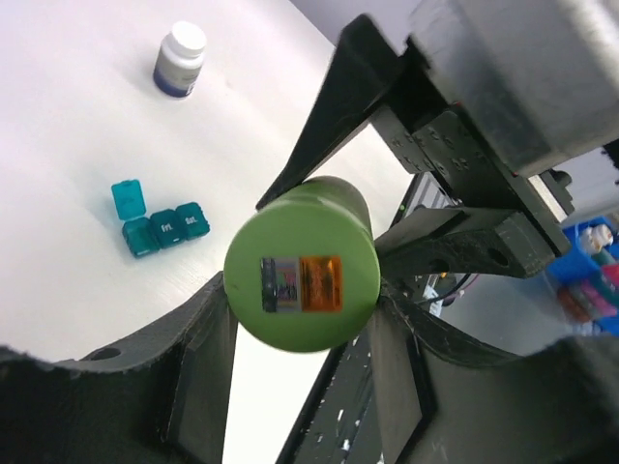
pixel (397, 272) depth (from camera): 17.4cm
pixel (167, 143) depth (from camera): 46.6cm
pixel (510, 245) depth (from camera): 12.0cm
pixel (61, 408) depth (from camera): 3.1cm
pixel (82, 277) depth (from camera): 36.8cm
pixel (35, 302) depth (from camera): 34.2cm
